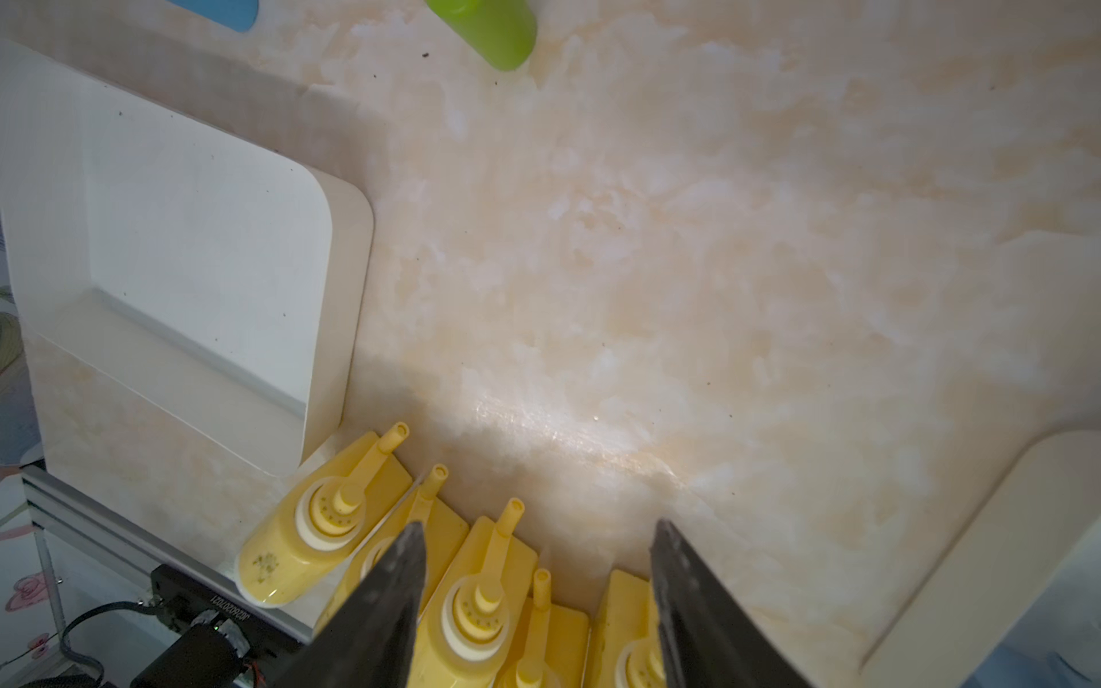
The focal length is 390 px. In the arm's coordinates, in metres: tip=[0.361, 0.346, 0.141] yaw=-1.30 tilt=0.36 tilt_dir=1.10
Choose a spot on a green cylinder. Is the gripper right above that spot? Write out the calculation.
Green cylinder: at (495, 24)
Going straight down, the gripper lands at: (602, 377)
Error right in the picture ≈ -0.045 m
Error up in the picture ≈ 0.149 m
Picture right, in the arm's axes = (cos(yaw), sin(yaw)) = (cos(-1.30), sin(-1.30)) = (0.267, -0.964)
Picture up, in the arm's axes = (-sin(yaw), cos(yaw)) = (0.964, 0.267)
Move = error right * picture right + error up * picture up = -0.045 * (0.267, -0.964) + 0.149 * (0.964, 0.267) = (0.132, 0.083) m
Target = tip + move = (0.361, 0.346) + (0.132, 0.083) = (0.493, 0.429) m
Distance to move = sqrt(0.132^2 + 0.083^2) = 0.156 m
Lined up (within 0.02 m)? 0.156 >= 0.02, so no
